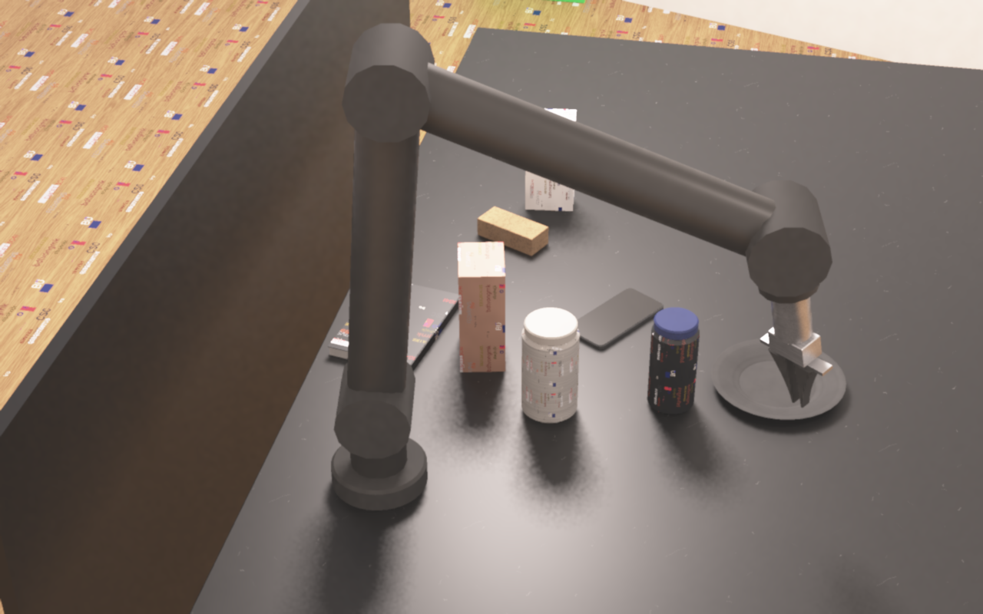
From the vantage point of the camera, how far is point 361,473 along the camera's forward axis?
2109 mm

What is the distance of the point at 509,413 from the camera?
2271mm

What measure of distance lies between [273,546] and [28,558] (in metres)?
0.333

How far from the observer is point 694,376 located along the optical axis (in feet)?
7.352

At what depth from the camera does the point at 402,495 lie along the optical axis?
2.099 m

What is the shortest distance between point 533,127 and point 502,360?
0.597m

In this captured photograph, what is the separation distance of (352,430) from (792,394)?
56.0 centimetres

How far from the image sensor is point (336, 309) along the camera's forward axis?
3.021 metres

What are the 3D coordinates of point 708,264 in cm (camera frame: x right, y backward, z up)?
(34.6, -257.8, 6.8)

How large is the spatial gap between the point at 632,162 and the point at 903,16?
120.51 inches

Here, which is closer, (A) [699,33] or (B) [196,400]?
(B) [196,400]

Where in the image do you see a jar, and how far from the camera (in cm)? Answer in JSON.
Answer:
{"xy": [673, 361], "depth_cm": 220.5}

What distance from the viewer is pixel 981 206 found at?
2718mm

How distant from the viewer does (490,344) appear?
2320 mm

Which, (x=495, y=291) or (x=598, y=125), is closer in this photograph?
(x=495, y=291)

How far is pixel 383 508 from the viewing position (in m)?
2.100

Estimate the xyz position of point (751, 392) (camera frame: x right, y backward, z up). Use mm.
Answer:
(370, -2300, -122)

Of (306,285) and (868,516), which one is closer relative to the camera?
(868,516)
